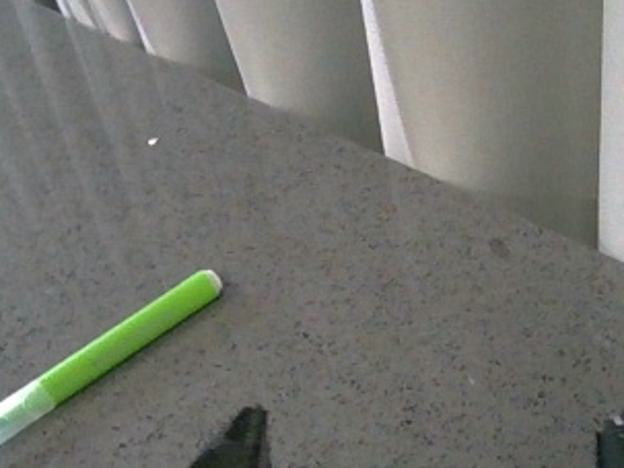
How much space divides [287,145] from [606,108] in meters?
0.222

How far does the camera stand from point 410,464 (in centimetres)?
31.6

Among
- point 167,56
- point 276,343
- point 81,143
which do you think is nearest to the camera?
point 276,343

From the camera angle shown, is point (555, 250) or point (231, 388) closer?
point (231, 388)

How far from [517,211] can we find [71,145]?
0.297 metres

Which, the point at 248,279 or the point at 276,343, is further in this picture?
the point at 248,279

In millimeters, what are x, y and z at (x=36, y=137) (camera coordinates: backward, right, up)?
(-577, -190, 66)

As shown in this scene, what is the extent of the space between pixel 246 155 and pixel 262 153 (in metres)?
0.010

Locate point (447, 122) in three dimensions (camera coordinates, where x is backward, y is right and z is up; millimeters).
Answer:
(-447, 75, 61)

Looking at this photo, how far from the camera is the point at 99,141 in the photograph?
21.86 inches

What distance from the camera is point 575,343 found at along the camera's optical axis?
0.349 meters

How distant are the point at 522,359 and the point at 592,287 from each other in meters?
0.055

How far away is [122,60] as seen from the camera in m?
0.646

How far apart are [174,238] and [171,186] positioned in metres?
0.052

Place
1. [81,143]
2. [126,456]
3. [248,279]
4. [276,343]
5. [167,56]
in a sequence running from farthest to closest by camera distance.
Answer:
[167,56] > [81,143] > [248,279] > [276,343] > [126,456]

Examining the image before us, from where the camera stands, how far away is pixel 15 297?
0.440 metres

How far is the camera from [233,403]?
0.359m

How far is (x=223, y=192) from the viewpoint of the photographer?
483 millimetres

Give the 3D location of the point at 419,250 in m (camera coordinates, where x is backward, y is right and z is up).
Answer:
(-0.425, 0.056, -0.009)

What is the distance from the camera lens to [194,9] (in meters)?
0.575

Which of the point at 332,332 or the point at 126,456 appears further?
the point at 332,332

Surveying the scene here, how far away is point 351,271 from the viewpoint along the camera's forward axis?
16.36 inches

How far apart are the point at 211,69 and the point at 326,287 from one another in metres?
0.262
